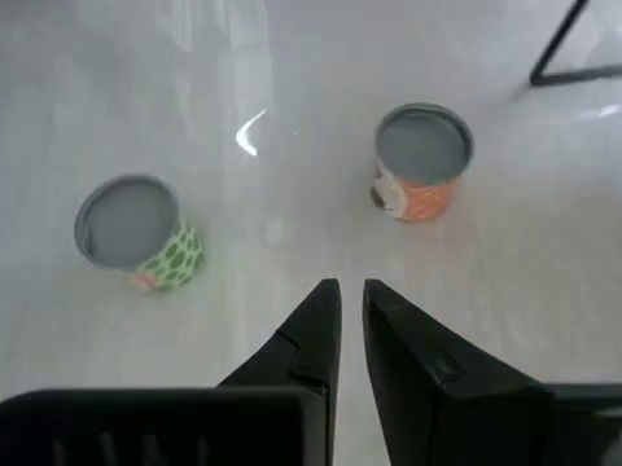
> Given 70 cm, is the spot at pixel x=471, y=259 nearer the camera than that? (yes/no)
Yes.
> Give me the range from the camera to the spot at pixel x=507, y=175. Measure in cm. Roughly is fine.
33 cm.
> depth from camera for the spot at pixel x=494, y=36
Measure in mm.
384 mm.
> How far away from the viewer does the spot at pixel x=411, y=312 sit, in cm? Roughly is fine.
8 cm.
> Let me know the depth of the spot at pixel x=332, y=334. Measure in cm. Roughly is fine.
8 cm.
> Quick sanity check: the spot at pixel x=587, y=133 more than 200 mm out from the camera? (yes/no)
Yes.
